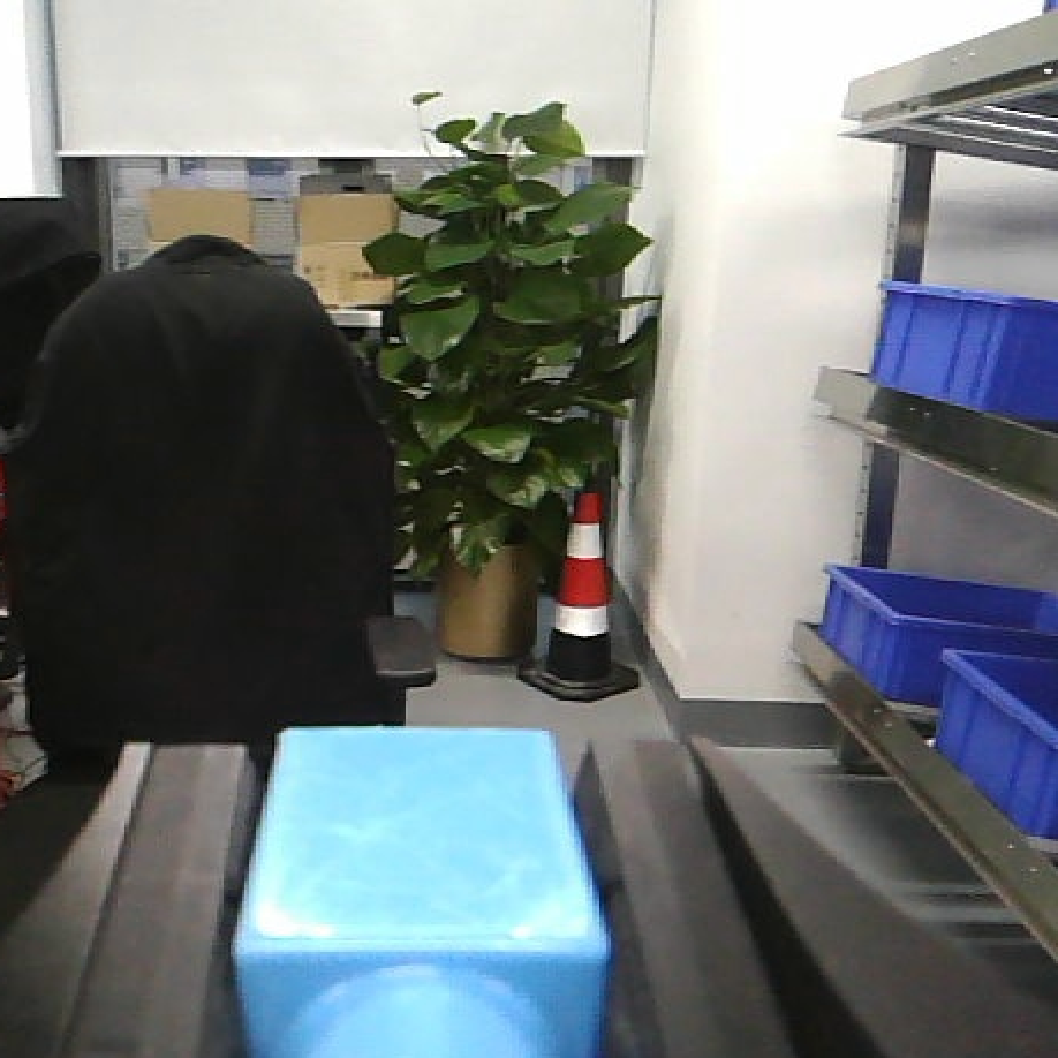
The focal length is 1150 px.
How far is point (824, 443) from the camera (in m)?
2.384
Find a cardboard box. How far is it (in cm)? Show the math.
Pixel: (178, 213)
Edge pixels: (148, 217), (252, 217)
Apparent size = 252 − 148 = 104 px
Physical size ≈ 24.8 cm
Distance = focal length × physical size ÷ apparent size = 1150 × 24.8 ÷ 104 = 274.2 cm
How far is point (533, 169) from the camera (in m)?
2.882
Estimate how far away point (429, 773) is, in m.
0.099
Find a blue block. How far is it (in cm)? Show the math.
Pixel: (420, 943)
Edge pixels: (240, 917), (600, 917)
Apparent size = 600 − 240 = 360 px
Physical size ≈ 2.6 cm
Distance = focal length × physical size ÷ apparent size = 1150 × 2.6 ÷ 360 = 8.3 cm
